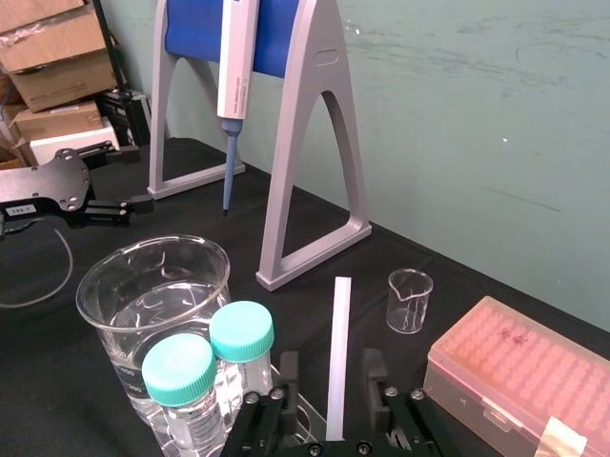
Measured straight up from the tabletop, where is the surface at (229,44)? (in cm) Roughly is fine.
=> 23cm
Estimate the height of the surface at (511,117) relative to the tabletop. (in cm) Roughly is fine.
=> 10cm
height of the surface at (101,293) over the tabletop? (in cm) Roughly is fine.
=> 10cm
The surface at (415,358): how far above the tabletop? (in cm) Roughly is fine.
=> 0cm
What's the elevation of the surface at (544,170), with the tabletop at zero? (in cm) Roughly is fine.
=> 3cm
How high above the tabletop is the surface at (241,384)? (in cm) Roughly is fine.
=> 9cm
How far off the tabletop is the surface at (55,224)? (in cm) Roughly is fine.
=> 0cm
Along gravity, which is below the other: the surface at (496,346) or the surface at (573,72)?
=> the surface at (496,346)
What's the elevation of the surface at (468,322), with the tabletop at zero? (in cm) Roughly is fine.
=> 5cm
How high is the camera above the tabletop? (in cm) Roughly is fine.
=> 27cm
